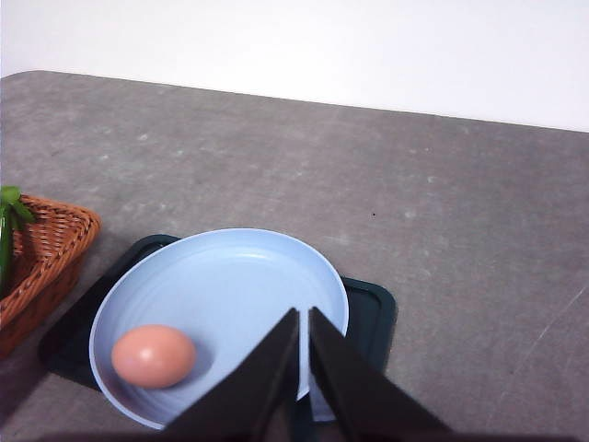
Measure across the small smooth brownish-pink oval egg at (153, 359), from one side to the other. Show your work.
True span ≈ 4.3 cm
Opposite edges: (153, 325), (153, 388)
Span in pixels = 388 - 325 = 63 px
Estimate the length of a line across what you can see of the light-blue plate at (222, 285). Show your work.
True span ≈ 19.6 cm
Opposite edges: (89, 351), (345, 295)
Span in pixels = √((345 - 89)² + (351 - 295)²) = 262 px
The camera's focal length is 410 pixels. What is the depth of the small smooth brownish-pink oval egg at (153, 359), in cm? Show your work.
Distance = focal length × true span / span in pixels = 410 × 4.3 / 63 = 28.0 cm
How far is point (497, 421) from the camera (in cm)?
29.4
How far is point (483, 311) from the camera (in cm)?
37.1
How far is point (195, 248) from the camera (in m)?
0.402
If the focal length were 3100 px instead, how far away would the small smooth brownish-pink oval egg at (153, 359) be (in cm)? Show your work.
Distance = focal length × true span / span in pixels = 3100 × 4.3 / 63 = 211.6 cm
